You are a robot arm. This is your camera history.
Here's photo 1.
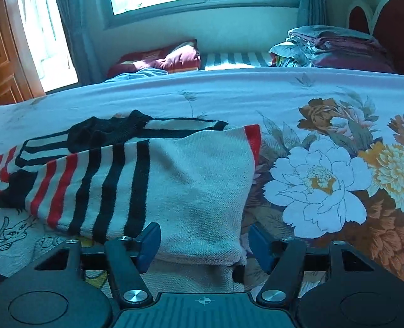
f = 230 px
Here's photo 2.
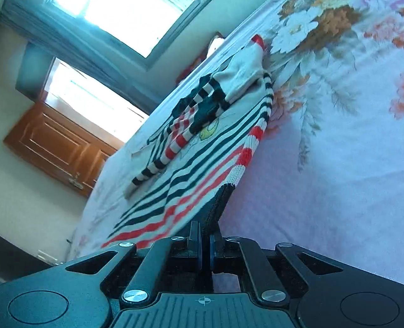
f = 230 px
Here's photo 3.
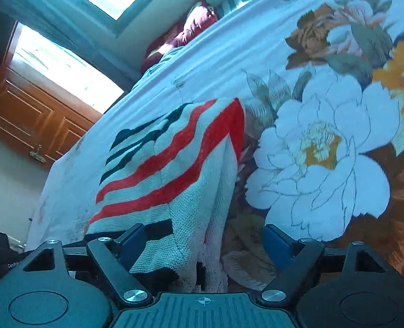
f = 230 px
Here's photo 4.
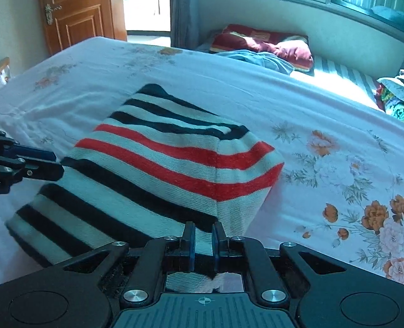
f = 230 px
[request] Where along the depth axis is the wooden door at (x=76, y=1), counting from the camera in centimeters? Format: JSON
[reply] {"answer_cm": 154.5}
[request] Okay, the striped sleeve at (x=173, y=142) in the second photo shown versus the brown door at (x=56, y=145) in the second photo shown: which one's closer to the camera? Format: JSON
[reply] {"answer": "striped sleeve"}
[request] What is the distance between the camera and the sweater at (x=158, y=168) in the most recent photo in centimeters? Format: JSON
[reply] {"answer_cm": 23.8}
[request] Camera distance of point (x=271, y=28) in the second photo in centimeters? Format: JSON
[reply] {"answer_cm": 45.7}
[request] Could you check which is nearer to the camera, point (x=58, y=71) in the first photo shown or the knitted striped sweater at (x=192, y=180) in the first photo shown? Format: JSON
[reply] {"answer": "knitted striped sweater at (x=192, y=180) in the first photo shown"}
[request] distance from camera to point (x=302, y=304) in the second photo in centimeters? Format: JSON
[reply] {"answer_cm": 4.9}
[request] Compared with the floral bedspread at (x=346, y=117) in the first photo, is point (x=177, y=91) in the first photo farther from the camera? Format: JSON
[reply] {"answer": true}
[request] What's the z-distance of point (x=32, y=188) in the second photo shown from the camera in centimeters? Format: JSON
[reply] {"answer_cm": 203.0}
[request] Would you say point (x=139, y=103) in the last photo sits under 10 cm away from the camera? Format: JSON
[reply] {"answer": false}
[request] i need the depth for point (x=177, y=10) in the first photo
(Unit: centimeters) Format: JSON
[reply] {"answer_cm": 156.3}
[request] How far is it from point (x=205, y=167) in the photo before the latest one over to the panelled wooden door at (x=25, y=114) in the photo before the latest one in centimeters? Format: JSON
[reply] {"answer_cm": 267.1}
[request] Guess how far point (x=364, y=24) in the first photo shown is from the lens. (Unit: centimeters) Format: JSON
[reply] {"answer_cm": 114.0}
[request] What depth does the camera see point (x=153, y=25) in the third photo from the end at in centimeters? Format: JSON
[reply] {"answer_cm": 202.1}
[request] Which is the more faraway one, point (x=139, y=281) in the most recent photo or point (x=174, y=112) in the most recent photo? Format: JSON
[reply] {"answer": "point (x=174, y=112) in the most recent photo"}
